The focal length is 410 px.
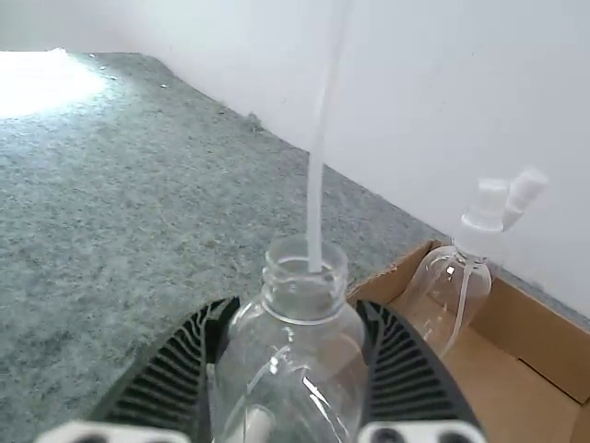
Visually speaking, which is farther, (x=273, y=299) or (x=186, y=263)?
(x=186, y=263)

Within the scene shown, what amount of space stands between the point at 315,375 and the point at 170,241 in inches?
10.01

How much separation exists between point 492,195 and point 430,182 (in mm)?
272

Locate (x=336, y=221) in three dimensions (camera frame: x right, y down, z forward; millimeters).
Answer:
(36, 0, 445)

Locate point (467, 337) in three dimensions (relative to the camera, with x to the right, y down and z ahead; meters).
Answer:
(0.137, 0.096, 0.349)

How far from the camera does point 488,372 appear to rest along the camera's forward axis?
0.32 meters

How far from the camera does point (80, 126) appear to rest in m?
0.45

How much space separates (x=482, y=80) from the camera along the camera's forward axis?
0.43 meters

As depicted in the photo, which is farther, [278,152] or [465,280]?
[278,152]

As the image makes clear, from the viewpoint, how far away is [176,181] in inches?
16.46

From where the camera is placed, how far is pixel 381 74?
48.4 centimetres

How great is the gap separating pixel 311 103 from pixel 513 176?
0.26 m

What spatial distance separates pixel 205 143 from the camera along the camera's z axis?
510 mm

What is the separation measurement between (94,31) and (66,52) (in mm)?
163

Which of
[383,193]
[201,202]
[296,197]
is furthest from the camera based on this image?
[383,193]

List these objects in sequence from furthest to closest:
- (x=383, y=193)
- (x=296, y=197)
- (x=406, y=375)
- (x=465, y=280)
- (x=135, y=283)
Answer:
1. (x=383, y=193)
2. (x=296, y=197)
3. (x=135, y=283)
4. (x=465, y=280)
5. (x=406, y=375)

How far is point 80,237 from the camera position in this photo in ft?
1.02

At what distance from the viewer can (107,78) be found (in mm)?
585

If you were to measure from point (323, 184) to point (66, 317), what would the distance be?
32.5cm

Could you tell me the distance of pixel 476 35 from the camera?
1.366ft

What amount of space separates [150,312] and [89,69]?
471 mm

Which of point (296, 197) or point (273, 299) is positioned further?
point (296, 197)

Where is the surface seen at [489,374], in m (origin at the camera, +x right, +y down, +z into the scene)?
(0.142, 0.117, 0.320)
